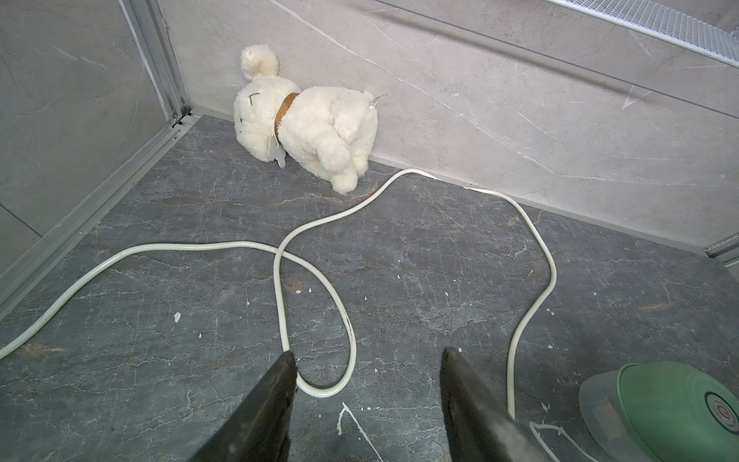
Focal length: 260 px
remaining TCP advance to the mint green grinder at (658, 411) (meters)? 0.078 meters
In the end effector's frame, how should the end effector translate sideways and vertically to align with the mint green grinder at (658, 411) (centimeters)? right: 27.1 centimeters / down: 17.1 centimeters
